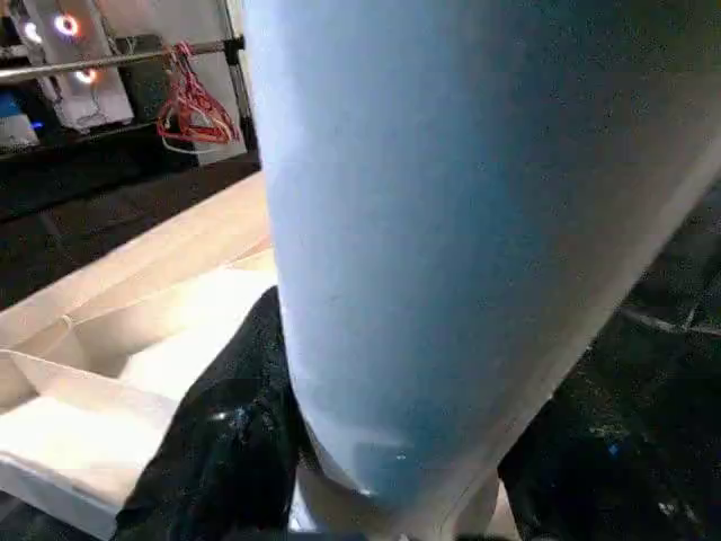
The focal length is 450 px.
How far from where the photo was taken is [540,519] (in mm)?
76

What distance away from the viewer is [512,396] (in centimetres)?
6.1

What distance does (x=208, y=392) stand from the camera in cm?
7.3

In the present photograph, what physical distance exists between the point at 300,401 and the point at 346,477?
0.054 feet

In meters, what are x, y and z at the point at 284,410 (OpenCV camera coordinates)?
(-0.013, 0.024, 0.077)

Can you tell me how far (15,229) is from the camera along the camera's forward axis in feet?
1.911

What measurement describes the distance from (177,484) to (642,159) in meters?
0.068

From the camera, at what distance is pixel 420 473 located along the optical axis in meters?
0.073

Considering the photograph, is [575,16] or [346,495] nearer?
[575,16]

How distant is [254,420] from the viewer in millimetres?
70

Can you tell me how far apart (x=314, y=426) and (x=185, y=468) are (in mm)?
21

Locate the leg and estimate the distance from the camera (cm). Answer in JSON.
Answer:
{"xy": [451, 224], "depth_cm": 4.3}

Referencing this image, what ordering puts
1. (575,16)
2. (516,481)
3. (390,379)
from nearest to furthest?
(575,16)
(390,379)
(516,481)

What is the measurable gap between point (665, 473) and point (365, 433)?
4.2 centimetres

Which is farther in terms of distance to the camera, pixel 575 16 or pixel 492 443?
pixel 492 443

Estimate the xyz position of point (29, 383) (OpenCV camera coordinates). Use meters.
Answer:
(-0.187, 0.062, 0.248)

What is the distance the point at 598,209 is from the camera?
0.043 m

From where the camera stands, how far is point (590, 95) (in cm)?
3.6
